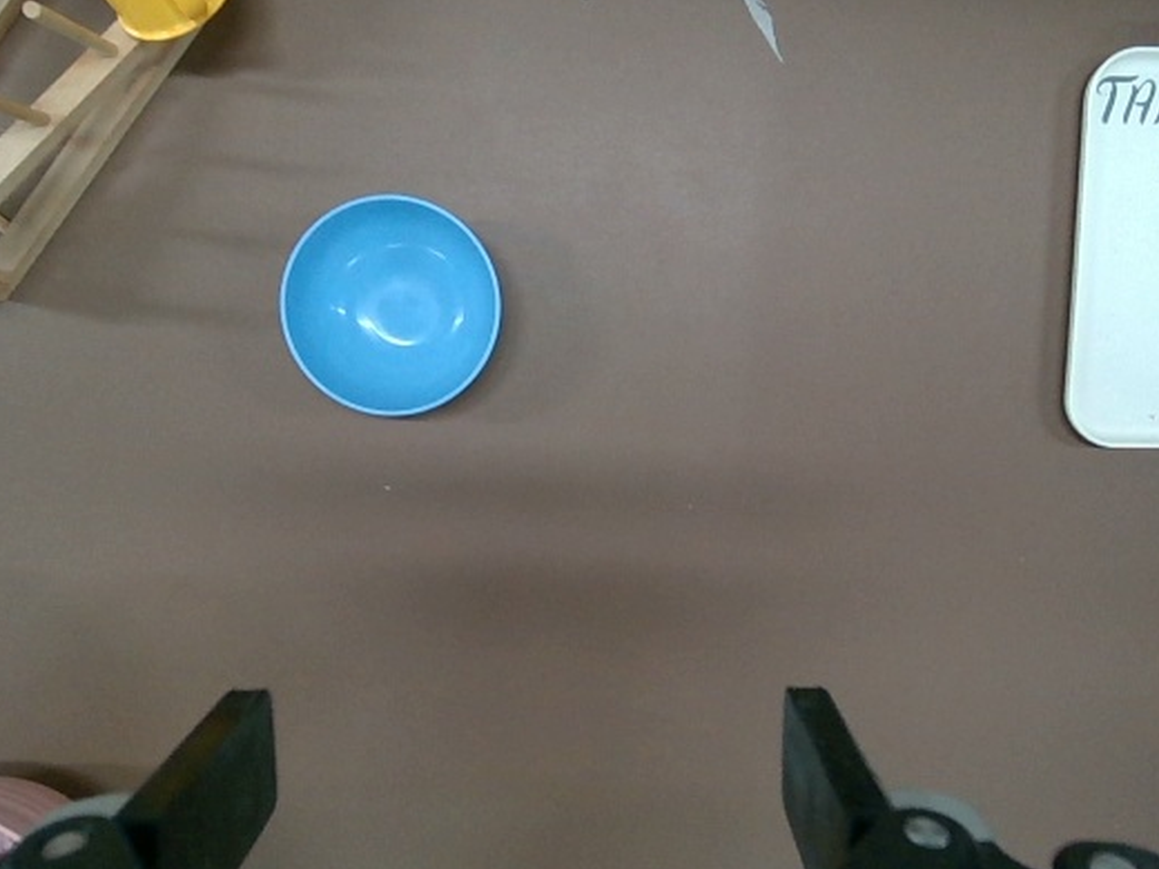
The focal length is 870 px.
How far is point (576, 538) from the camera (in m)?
0.593
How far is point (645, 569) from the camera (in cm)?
59.5
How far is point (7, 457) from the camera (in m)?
0.587
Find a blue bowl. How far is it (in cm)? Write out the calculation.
Location: (388, 301)
Opposite edges: (391, 194), (391, 415)
Apparent size = 415 − 194 = 221 px
True size ≈ 13.8 cm
Distance from the camera = focal length × true size / apparent size = 870 × 13.8 / 221 = 54.3 cm
